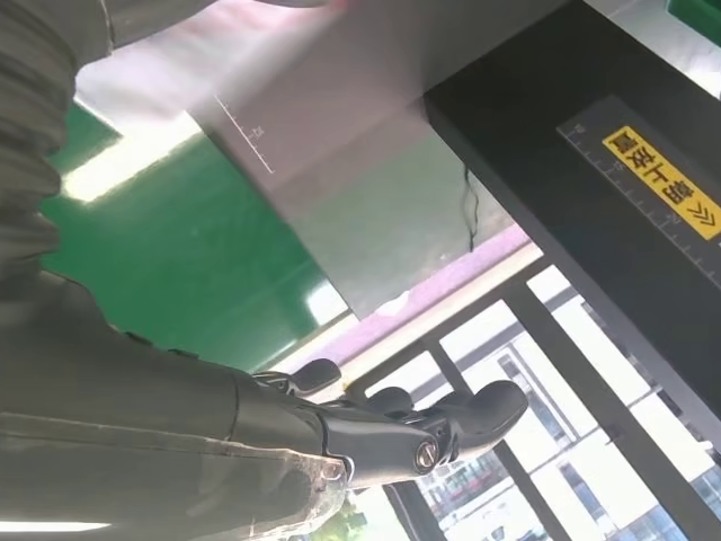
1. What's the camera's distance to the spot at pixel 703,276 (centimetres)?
27
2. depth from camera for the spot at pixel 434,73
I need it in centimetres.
36
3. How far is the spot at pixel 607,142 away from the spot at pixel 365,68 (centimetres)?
17
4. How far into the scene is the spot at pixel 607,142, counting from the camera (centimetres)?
31
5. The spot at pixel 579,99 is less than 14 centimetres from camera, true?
nope
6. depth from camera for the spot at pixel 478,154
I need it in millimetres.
338
